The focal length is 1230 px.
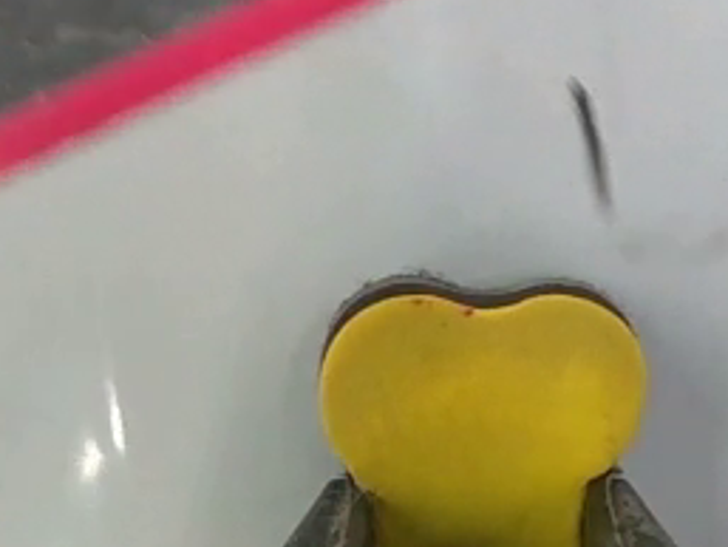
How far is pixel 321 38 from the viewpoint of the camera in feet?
0.480

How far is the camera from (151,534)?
0.511 ft

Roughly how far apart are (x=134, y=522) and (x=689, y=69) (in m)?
0.089

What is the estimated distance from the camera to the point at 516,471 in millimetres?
137

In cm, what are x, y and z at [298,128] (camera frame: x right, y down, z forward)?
(-0.7, -1.7, 14.8)

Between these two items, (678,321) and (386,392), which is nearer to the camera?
(386,392)

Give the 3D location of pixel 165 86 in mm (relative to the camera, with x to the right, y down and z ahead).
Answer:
(-22, -21, 146)

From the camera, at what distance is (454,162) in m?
0.150

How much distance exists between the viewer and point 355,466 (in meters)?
0.138

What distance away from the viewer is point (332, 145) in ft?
0.488

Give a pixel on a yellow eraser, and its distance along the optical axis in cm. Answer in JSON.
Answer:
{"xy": [480, 415], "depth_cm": 13.7}

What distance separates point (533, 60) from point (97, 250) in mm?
57

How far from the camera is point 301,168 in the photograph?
14.9 cm

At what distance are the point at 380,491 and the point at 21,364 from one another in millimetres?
46

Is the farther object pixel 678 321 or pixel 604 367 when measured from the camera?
pixel 678 321

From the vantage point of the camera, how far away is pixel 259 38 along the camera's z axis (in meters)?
0.146

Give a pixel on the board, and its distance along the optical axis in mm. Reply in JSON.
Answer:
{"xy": [97, 395], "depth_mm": 152}

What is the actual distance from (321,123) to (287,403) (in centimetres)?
3.5
